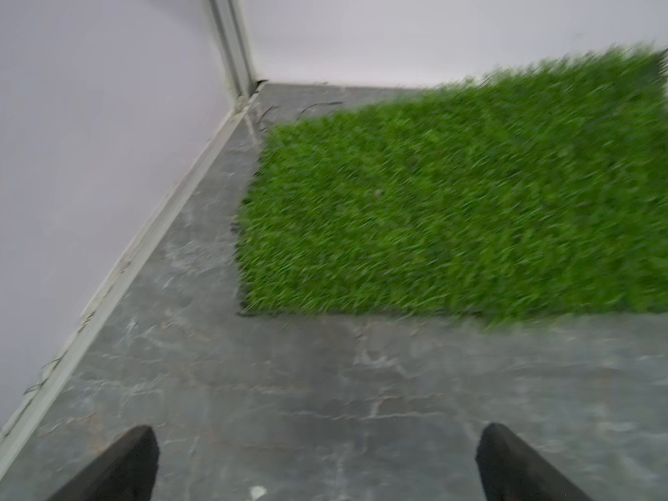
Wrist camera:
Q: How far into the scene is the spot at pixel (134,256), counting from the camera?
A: 294 mm
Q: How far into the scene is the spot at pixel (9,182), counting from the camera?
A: 230 mm
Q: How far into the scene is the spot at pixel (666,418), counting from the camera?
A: 192 mm
